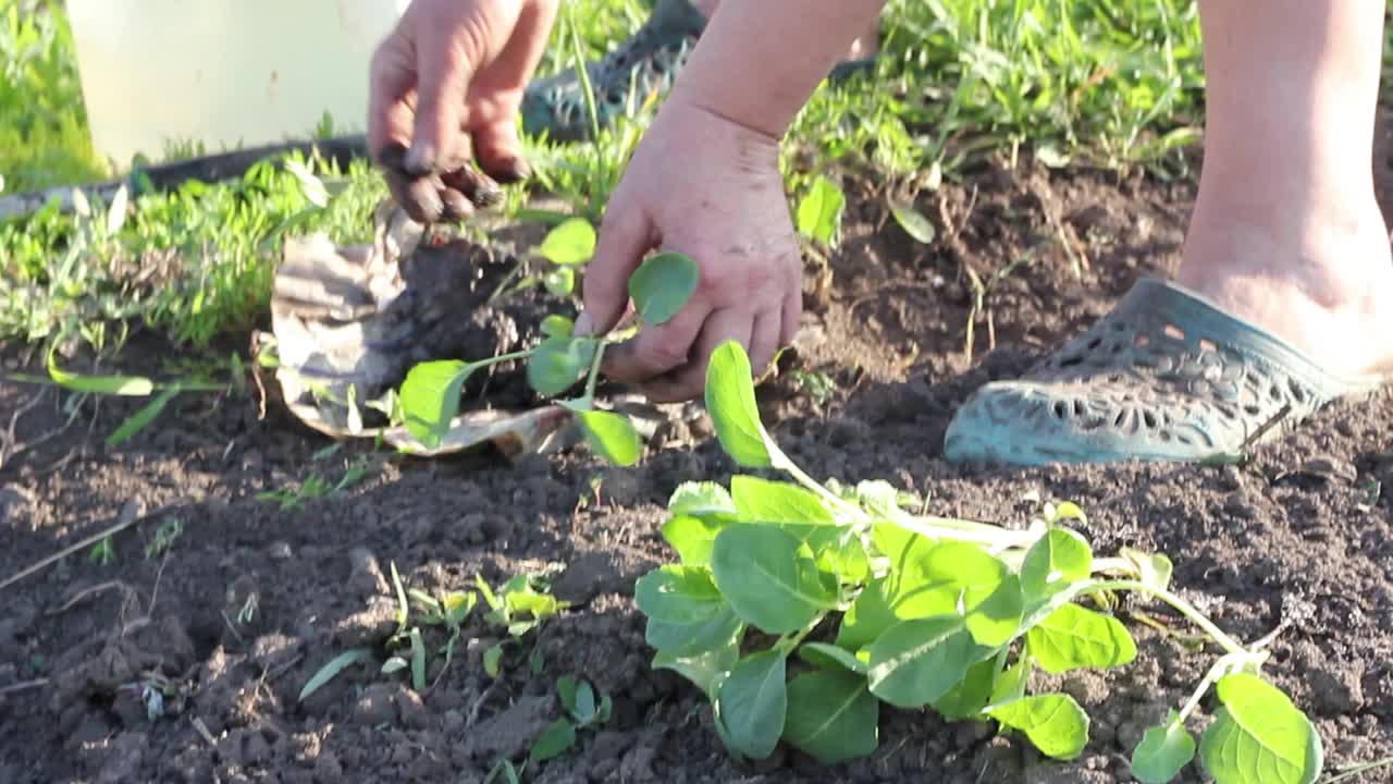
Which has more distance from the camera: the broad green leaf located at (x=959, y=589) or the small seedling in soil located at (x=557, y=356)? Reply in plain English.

I think the small seedling in soil.

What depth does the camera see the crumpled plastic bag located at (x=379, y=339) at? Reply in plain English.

It's about 126.4 cm away.

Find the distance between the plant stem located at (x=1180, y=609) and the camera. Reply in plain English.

The camera is 90.5 cm from the plant stem located at (x=1180, y=609).

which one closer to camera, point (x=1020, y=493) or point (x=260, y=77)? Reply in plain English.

Point (x=1020, y=493) is the nearer one.

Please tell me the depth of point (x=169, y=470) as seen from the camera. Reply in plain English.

It's about 116.4 cm away.

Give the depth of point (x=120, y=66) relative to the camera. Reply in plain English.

That's 163.8 cm.

